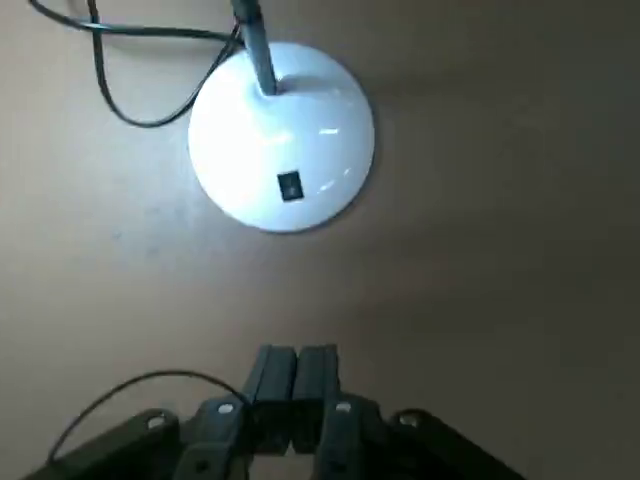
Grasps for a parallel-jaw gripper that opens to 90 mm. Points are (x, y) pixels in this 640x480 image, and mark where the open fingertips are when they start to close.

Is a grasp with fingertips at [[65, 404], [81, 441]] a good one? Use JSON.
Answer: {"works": true}

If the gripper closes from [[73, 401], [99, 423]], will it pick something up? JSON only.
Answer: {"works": true}

